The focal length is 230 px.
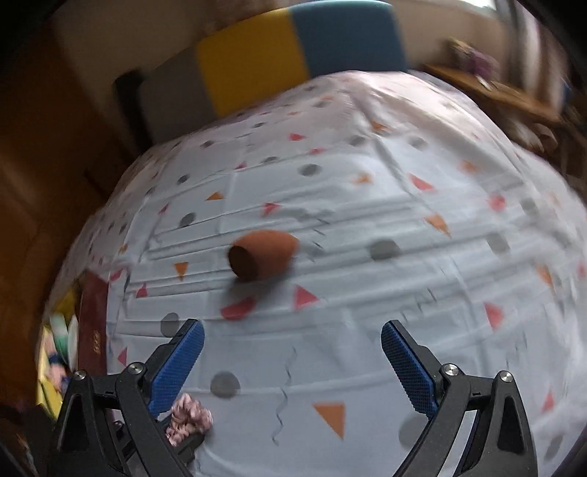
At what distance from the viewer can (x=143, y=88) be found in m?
0.64

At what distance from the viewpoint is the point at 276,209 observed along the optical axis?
281mm

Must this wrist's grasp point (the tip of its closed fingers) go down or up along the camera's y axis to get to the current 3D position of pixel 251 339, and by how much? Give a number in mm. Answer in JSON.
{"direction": "down", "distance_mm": 40}

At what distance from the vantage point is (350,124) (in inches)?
13.64

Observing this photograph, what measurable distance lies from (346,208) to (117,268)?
39.1 centimetres

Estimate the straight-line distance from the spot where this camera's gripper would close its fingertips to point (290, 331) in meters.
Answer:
0.07

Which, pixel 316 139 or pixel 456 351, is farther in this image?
pixel 316 139

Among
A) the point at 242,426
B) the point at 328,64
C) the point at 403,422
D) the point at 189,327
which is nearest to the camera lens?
the point at 189,327

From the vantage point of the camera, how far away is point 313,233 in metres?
0.24

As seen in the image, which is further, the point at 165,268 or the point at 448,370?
the point at 165,268

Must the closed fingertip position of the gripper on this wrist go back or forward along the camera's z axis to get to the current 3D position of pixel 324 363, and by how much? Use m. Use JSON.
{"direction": "forward", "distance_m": 0.037}

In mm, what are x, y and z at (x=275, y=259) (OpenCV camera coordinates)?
(-14, 3, 198)

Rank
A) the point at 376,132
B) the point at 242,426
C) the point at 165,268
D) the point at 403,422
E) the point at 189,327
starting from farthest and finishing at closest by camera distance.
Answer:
1. the point at 376,132
2. the point at 165,268
3. the point at 242,426
4. the point at 403,422
5. the point at 189,327

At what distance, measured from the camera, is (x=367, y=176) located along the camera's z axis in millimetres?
272

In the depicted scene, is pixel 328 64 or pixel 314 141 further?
pixel 328 64

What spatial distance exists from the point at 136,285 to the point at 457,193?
0.46 m

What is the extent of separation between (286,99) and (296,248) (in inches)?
22.44

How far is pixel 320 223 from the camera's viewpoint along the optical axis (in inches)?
9.81

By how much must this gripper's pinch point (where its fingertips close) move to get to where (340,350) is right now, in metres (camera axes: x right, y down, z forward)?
(0.038, 0.040, 0.040)

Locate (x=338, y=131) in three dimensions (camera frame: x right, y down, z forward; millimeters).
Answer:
(83, -221, 350)

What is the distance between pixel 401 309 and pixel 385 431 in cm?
10.4

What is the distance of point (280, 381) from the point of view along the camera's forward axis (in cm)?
16.7

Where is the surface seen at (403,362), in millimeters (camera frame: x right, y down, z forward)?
(48, 46, 81)

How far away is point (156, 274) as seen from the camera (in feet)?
0.90

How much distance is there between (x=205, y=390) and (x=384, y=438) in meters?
0.16

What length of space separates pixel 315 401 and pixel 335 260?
0.13 metres

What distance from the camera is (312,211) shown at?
262 millimetres
